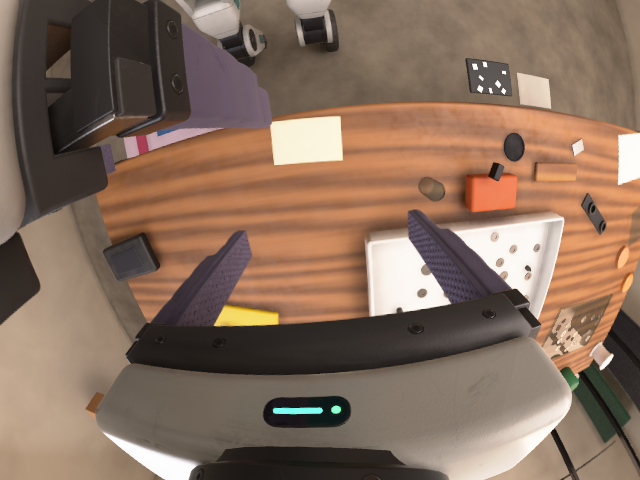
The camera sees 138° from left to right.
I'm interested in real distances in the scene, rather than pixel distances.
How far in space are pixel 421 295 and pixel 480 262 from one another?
22.12 inches

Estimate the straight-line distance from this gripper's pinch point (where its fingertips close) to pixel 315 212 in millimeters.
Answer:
359

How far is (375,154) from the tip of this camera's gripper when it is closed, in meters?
0.362

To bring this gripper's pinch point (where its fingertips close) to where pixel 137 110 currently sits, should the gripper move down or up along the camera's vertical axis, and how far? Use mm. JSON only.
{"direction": "up", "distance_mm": 16}

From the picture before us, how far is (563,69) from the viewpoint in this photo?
0.910 meters

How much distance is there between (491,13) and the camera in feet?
2.816

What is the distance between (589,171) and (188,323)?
0.962 meters

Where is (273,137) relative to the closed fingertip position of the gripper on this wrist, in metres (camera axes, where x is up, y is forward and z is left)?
(0.201, 0.293, 0.099)

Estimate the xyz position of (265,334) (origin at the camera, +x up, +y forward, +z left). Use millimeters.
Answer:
(-29, 76, 16)

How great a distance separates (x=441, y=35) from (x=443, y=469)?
154.2 cm

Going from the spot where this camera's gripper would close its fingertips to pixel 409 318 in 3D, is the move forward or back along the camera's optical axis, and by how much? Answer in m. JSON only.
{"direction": "back", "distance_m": 0.135}

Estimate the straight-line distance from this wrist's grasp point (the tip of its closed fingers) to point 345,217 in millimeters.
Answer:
363

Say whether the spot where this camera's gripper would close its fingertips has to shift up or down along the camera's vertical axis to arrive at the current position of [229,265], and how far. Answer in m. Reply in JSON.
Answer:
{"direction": "down", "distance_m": 0.022}

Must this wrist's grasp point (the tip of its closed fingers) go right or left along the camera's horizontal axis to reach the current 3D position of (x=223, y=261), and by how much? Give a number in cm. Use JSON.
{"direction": "left", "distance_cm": 6.7}

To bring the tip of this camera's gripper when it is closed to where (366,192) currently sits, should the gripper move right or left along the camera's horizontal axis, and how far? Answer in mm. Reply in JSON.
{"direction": "right", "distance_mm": 91}

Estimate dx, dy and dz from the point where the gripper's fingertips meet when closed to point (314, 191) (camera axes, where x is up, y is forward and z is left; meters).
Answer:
(0.096, 0.337, 0.017)

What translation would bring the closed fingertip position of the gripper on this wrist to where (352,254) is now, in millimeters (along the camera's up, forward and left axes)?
(-38, 391, -68)

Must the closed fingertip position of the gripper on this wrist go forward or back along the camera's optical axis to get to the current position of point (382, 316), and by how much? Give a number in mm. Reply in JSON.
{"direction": "back", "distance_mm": 132}

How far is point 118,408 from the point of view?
4.7cm

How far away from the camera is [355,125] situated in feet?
1.604
